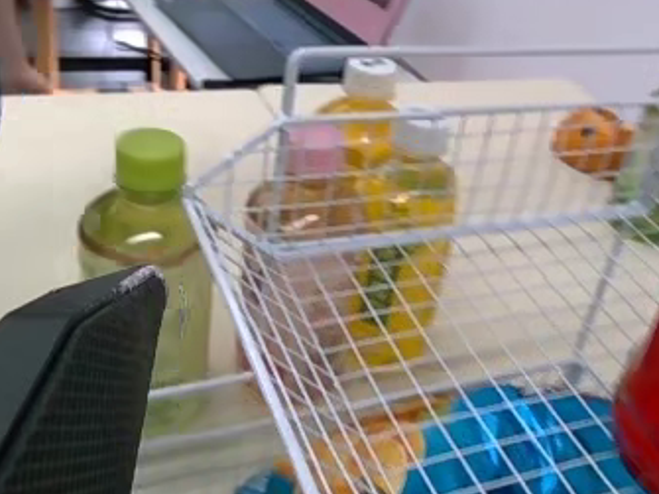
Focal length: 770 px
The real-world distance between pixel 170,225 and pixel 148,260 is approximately 18mm.
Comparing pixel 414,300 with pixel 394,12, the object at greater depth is pixel 394,12.
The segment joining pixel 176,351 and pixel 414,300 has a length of 132mm.
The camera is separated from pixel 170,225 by 337mm.
